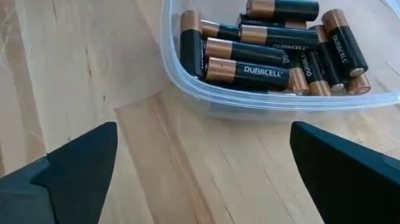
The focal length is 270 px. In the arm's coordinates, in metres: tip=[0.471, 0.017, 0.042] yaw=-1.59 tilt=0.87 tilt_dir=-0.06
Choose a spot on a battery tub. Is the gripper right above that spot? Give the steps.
Battery tub: at (293, 37)
Where the gripper would land: (196, 168)
Offset right in the picture: about 0.063 m
Offset up in the picture: about 0.078 m
Picture right, in the arm's axes = (cos(yaw), sin(yaw)) = (cos(-1.59), sin(-1.59)) = (-0.019, -1.000)
Picture up, in the arm's axes = (-sin(yaw), cos(yaw)) = (1.000, -0.019)
Move = offset right * picture right + offset up * picture up = 0.063 * (-0.019, -1.000) + 0.078 * (1.000, -0.019) = (0.077, -0.064) m
Goal = tip + move = (0.471, 0.017) + (0.077, -0.064) = (0.548, -0.047) m
Distance to move = sqrt(0.077^2 + (-0.064)^2) = 0.100 m
Lined up (within 0.02 m)? 0.100 >= 0.02, so no
